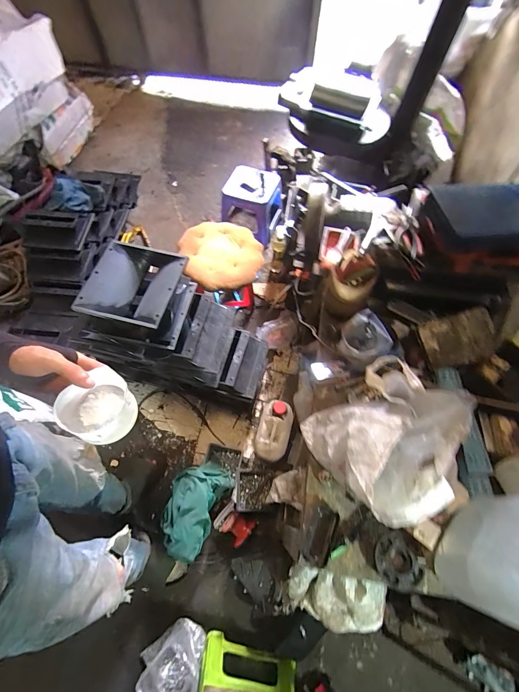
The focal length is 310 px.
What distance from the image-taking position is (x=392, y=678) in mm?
992

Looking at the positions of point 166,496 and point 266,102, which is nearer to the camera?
point 166,496

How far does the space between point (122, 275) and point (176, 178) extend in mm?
1313

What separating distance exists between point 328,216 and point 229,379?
64.2cm

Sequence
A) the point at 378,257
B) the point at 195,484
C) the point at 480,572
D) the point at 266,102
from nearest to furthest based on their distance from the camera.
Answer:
1. the point at 480,572
2. the point at 378,257
3. the point at 195,484
4. the point at 266,102

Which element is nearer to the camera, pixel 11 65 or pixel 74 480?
pixel 74 480

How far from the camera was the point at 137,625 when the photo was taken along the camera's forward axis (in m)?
1.038

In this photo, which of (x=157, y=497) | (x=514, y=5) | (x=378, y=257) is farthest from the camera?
(x=514, y=5)

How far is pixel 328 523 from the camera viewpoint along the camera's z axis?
0.659 metres

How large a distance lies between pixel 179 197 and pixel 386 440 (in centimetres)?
179.6

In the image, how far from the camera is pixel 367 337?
2.349 feet

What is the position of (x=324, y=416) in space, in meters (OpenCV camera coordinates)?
(0.152, 0.166, 0.740)

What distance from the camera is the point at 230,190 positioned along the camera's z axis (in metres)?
1.529

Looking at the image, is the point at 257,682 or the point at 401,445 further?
the point at 257,682

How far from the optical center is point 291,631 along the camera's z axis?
1036 millimetres

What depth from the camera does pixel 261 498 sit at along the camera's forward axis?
1097 mm

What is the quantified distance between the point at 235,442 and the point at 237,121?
200.3 centimetres

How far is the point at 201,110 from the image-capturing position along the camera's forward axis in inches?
84.42

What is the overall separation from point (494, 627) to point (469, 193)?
986 mm

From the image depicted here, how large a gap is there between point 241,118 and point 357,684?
2783mm

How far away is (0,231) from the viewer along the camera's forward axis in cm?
155.4

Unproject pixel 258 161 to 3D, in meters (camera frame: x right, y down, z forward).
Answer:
(-0.005, -1.149, 1.956)

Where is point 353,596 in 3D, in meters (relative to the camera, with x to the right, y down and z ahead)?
(0.224, 0.599, 0.753)
